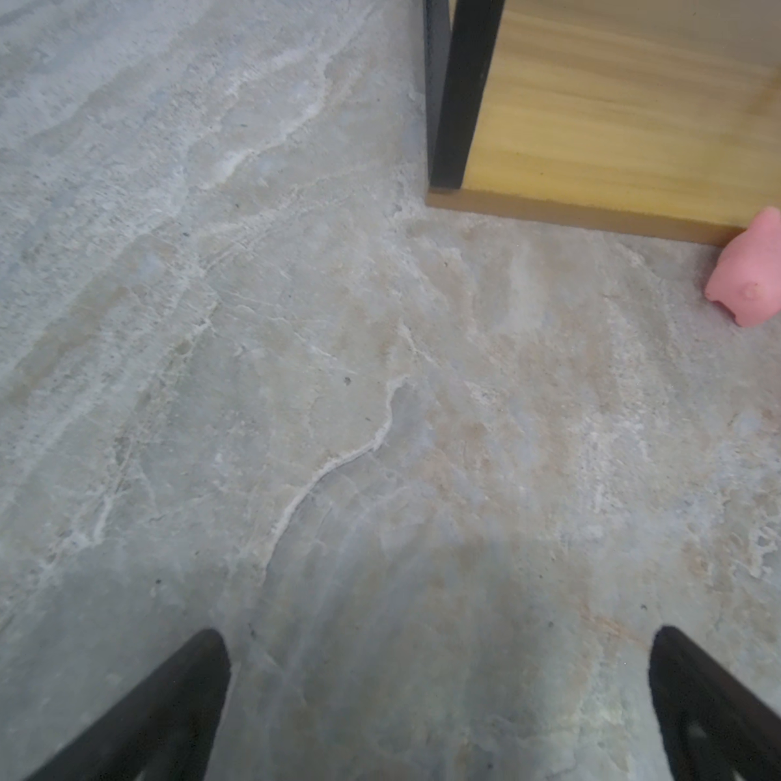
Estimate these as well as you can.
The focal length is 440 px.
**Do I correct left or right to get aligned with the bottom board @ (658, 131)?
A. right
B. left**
A

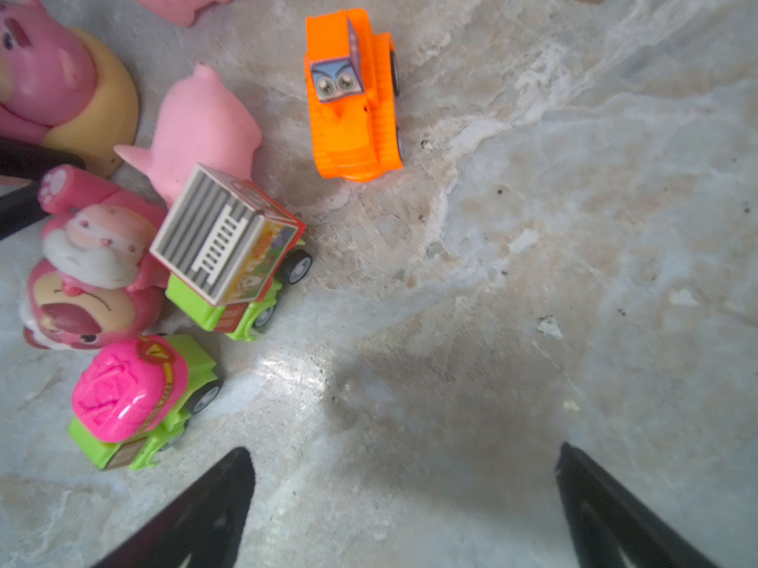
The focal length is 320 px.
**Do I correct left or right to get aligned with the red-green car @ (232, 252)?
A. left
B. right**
A

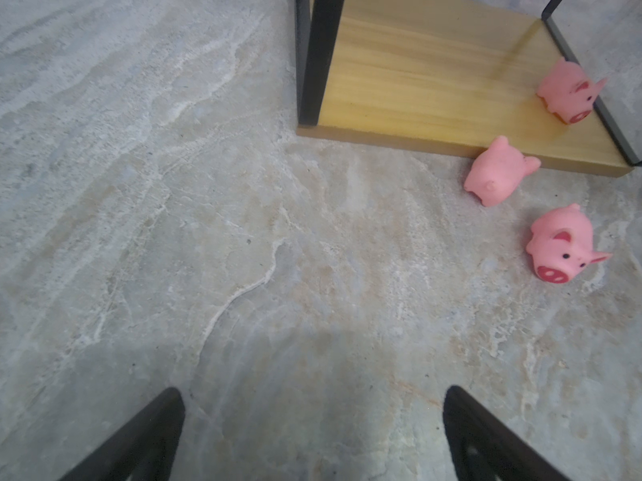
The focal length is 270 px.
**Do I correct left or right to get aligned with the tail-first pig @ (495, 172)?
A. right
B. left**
A

